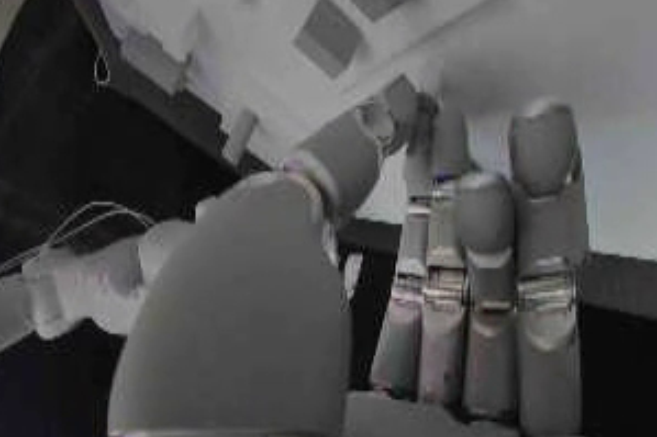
the short grey block near [328, 36] width	2 centimetres
